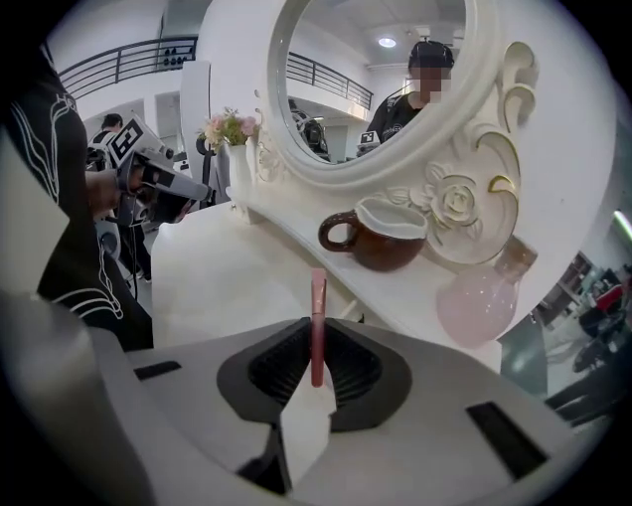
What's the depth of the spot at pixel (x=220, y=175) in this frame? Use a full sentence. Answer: The z-distance from the camera to the spot at pixel (x=220, y=175) is 1133 mm.
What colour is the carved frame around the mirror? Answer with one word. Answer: White
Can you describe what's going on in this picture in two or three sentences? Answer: A gripper holds a slim pinkish object in front of a white dressing table with an ornate mirror. A small pitcher-like cup, a rounded pink bottle and a vase of flowers sit on the table. A person in dark clothes holds a device on the left, and more people and equipment are visible in the background of a bright indoor space.
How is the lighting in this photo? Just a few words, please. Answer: Bright indoor lighting, dark corners
